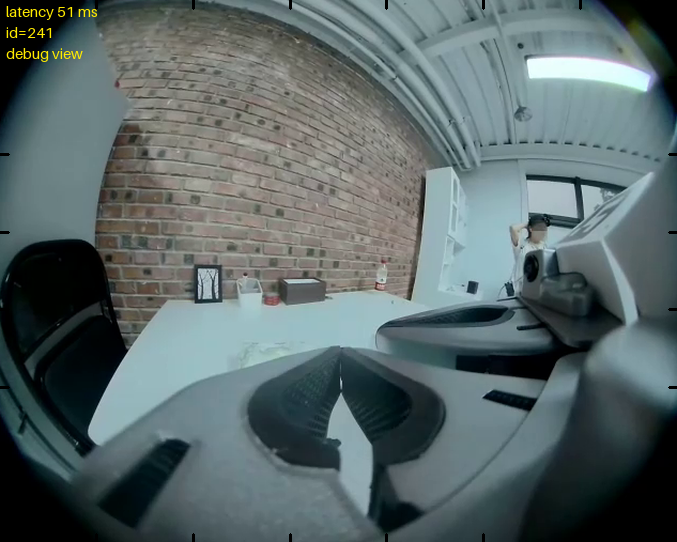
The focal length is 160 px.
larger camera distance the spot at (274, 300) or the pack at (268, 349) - The spot at (274, 300).
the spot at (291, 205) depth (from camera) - 719 millimeters.
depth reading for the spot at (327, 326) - 540 millimeters.
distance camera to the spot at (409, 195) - 1290 millimeters.
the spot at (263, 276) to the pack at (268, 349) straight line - 492 millimeters.
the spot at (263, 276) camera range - 702 millimeters.
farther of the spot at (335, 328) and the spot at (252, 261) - The spot at (252, 261).
